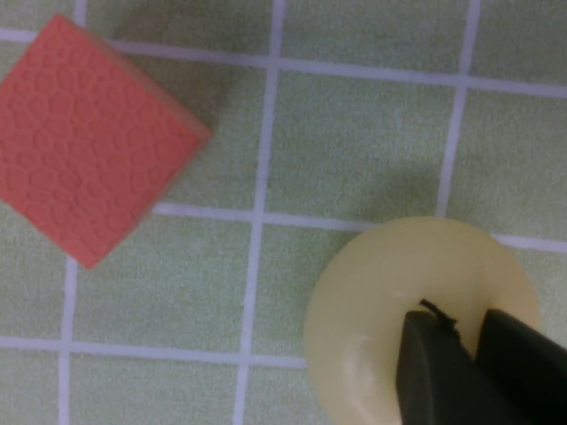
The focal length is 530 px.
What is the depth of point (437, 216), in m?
0.14
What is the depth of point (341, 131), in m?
0.14
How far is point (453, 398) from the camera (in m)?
0.09
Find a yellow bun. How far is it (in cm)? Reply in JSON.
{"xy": [424, 257], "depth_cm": 11.3}
